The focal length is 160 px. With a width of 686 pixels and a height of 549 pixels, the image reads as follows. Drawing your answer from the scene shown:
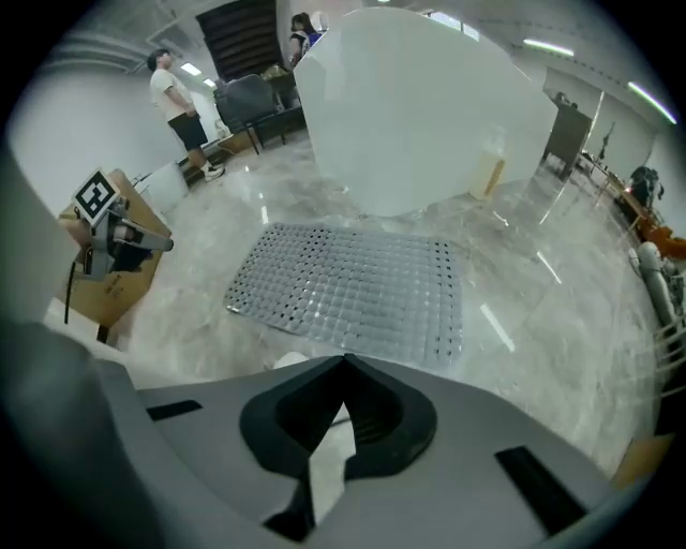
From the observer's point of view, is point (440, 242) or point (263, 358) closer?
point (263, 358)

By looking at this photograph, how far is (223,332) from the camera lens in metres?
0.384

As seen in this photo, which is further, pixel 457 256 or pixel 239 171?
pixel 239 171

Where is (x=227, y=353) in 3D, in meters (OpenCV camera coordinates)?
(-0.306, 0.209, 0.351)

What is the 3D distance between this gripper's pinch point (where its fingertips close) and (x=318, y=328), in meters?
0.266

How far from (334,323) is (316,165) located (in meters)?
0.943

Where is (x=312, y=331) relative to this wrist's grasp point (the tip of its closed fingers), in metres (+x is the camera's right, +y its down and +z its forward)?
(-0.064, 0.079, 0.250)

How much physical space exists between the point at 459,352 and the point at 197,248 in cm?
106.6

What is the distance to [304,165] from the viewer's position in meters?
0.908

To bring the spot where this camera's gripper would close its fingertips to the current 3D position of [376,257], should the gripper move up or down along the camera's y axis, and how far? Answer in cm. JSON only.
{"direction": "up", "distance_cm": 9.9}

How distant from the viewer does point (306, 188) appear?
0.720 meters

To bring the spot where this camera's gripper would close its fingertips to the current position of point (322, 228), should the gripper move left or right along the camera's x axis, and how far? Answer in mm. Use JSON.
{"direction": "left", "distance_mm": 65}

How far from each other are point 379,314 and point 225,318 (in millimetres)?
434

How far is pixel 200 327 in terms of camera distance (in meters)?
0.401

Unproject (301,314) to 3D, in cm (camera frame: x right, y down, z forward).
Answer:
(-10.1, 9.8, 38.2)

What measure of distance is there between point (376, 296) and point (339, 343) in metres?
0.139

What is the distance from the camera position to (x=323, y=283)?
0.418 meters

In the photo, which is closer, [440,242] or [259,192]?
[440,242]

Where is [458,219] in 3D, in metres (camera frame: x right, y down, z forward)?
(0.400, -0.192, 0.477)

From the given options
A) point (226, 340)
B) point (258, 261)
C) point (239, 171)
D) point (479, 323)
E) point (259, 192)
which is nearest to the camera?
point (479, 323)

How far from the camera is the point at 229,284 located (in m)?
0.470

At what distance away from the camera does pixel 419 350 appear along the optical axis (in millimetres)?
301

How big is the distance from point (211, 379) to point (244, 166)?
5.619 ft

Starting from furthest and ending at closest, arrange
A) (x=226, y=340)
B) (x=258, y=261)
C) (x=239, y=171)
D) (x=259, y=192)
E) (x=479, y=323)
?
1. (x=239, y=171)
2. (x=259, y=192)
3. (x=258, y=261)
4. (x=226, y=340)
5. (x=479, y=323)

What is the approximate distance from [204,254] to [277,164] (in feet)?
2.883

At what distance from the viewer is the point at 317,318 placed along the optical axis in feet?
1.215

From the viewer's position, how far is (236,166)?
1350mm
